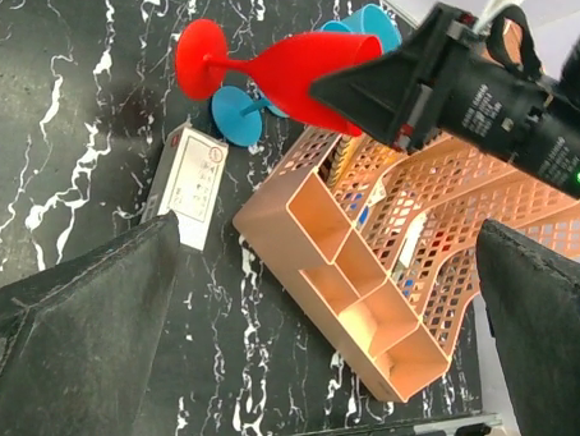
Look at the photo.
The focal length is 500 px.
Euclidean distance, fingertips → the small white box at (192, 161)? Answer in a sentence.
The gap between the jaw tips and the small white box at (192, 161) is about 36.4 cm.
